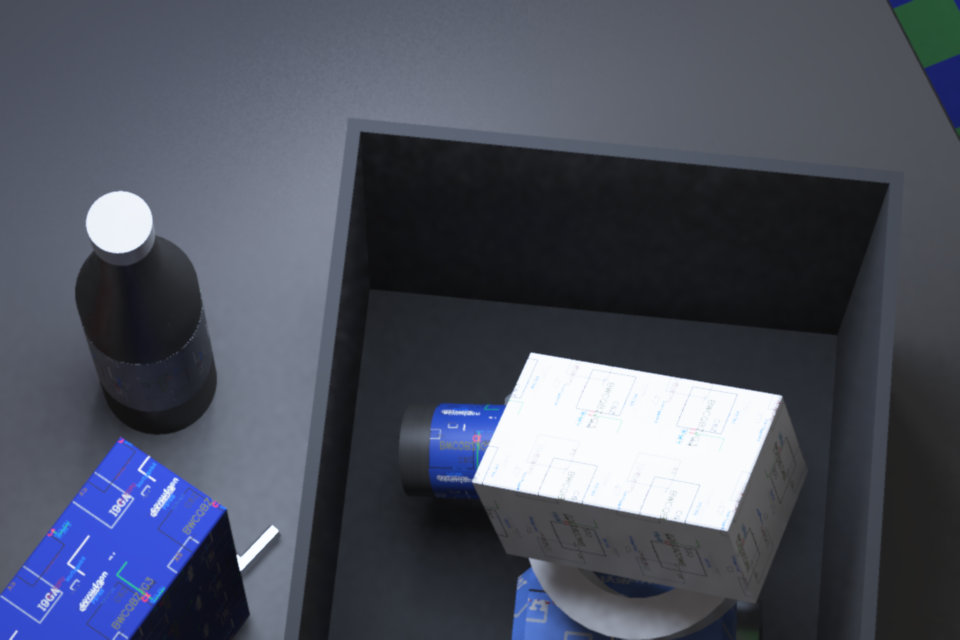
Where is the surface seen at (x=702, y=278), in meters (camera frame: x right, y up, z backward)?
(0.113, 0.021, -1.688)

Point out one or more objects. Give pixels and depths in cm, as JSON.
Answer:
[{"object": "bottle", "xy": [144, 320], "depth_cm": 158.3}]

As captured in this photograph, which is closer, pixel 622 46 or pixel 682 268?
pixel 682 268

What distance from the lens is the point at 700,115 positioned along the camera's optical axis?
1792 millimetres

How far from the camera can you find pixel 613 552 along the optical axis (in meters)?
1.516

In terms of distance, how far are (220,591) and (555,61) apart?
0.375 metres

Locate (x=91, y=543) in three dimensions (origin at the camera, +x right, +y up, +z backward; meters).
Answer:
(-0.176, -0.101, -1.506)

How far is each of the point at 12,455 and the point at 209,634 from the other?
0.537ft

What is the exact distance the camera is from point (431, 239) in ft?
5.492

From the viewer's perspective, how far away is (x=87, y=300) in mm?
1590

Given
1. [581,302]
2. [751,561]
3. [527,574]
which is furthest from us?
[581,302]

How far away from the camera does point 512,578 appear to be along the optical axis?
67.02 inches

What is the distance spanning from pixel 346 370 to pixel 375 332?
0.408ft

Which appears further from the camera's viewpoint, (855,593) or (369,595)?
(369,595)

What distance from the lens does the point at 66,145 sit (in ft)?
5.846

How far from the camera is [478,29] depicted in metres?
1.807

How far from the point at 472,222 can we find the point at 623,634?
22.2 cm

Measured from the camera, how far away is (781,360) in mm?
1743
